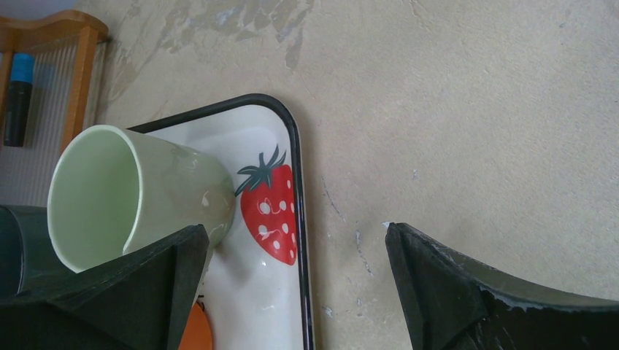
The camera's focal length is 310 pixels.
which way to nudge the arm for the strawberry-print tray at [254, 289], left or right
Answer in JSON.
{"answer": "left"}
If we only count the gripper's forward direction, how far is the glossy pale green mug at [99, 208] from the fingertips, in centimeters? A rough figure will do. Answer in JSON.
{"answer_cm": 5}
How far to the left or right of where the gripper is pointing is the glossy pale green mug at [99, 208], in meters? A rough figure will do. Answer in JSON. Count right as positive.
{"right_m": -0.14}
